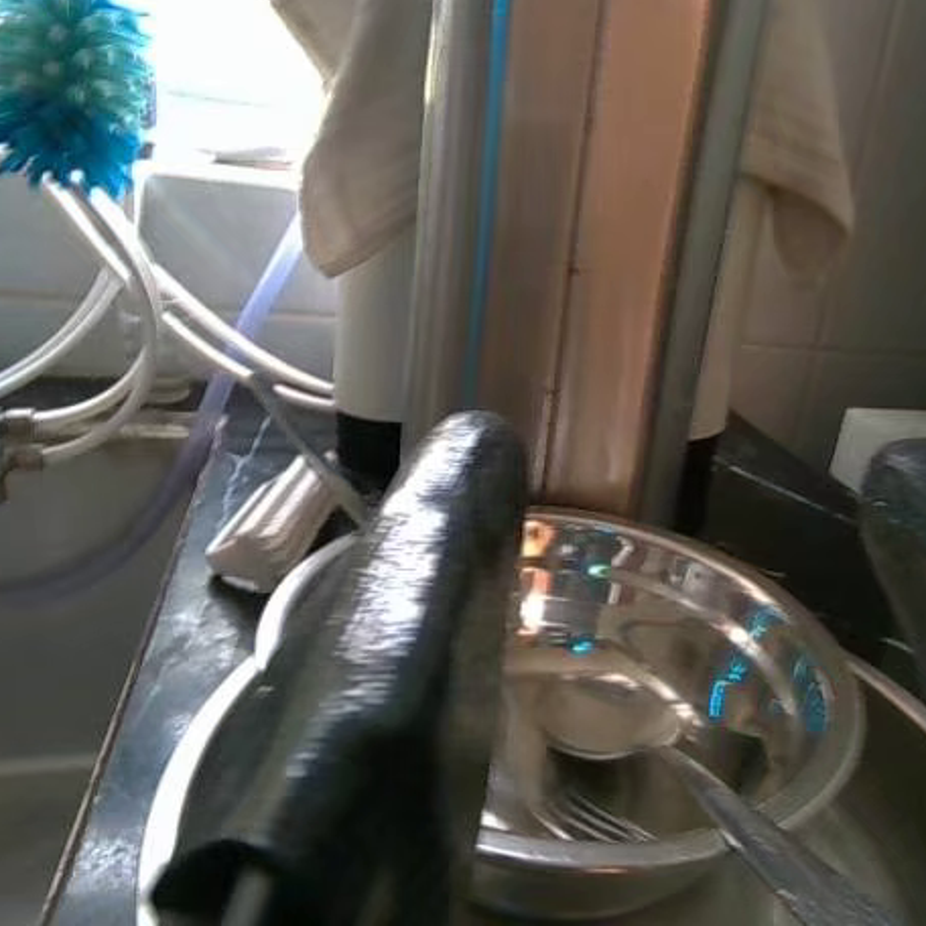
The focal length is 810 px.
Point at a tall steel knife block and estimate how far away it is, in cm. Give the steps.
Pixel: (600, 149)
Opposite edges: (418, 213), (722, 238)
Span in the image = sqrt((722 - 418)^2 + (238 - 213)^2) = 305 px
Physical span: about 10.7 cm
Depth = focal length * physical span / span in the image = 810 * 10.7 / 305 = 28.4 cm
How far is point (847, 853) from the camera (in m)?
0.206
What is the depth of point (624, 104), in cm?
26.2
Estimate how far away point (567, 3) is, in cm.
25.4
